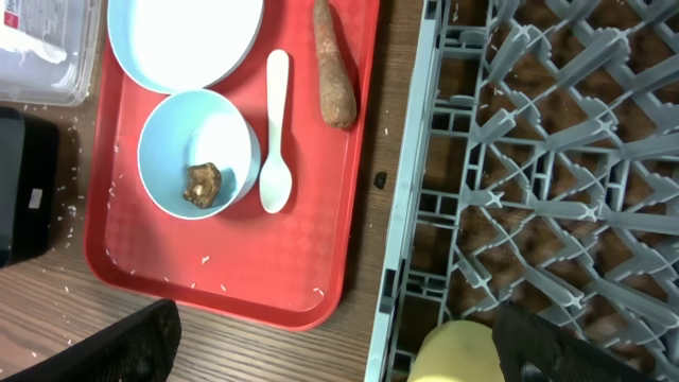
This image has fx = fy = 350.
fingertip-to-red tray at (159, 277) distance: 343mm
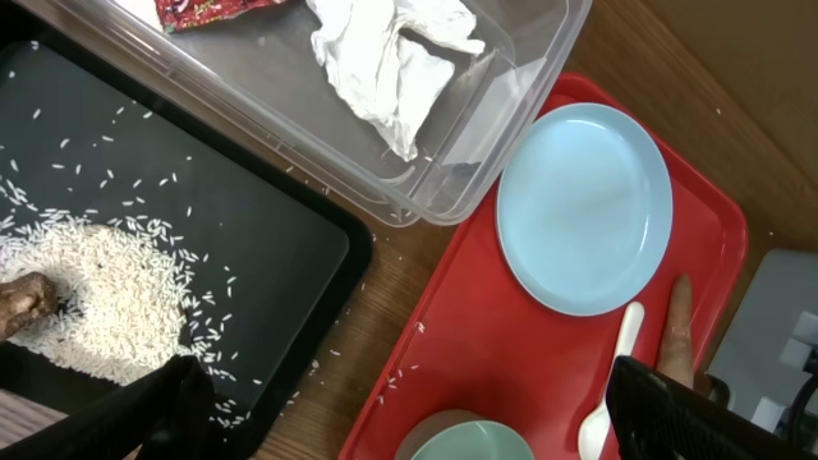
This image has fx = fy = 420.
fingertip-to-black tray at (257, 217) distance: 233mm
